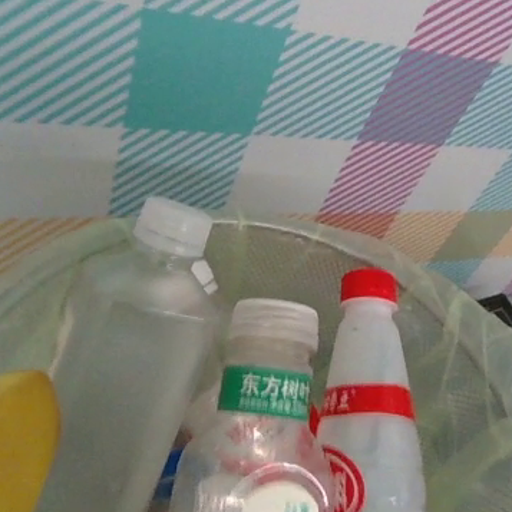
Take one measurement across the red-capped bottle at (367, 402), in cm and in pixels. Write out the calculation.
Real span ~ 4.2 cm
Opposite edges: (321, 409), (411, 396)
Span in the image = sqrt((411 - 321)**2 + (409 - 396)**2) = 91 px
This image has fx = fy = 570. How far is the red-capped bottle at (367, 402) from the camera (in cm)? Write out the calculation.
Depth = focal length * real span / span in the image = 570 * 4.2 / 91 = 26.3 cm
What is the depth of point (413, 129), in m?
0.456
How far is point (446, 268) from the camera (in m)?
0.666
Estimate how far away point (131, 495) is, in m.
0.208
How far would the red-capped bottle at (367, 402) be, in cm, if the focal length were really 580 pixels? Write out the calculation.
Depth = focal length * real span / span in the image = 580 * 4.2 / 91 = 26.8 cm
